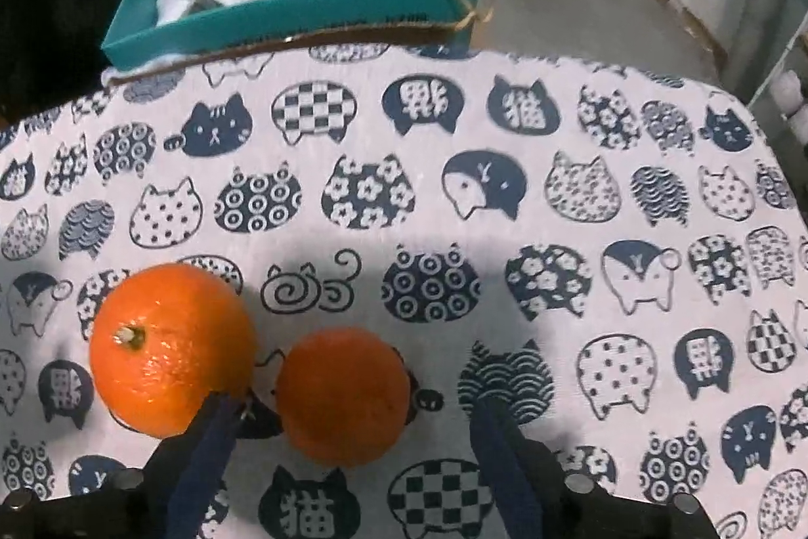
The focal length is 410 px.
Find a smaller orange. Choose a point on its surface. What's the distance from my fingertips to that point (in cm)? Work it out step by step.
Where the fingertips would meet: at (352, 409), depth: about 12.9 cm
Smaller orange: at (344, 396), depth: about 11.8 cm
Ahead = object depth - fingertip depth = 11.8 - 12.9 = -1.1 cm
Right of the fingertips: about -0.2 cm
Down from the fingertips: about -0.8 cm
Distance = sqrt(ahead^2 + right^2 + down^2) = sqrt((-1.1)^2 + (-0.2)^2 + (-0.8)^2) = 1.4 cm
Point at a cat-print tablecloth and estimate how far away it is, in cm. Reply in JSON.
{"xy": [499, 215], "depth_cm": 16.7}
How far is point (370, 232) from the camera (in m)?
0.171
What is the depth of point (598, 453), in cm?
13.2
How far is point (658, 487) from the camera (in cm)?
11.9
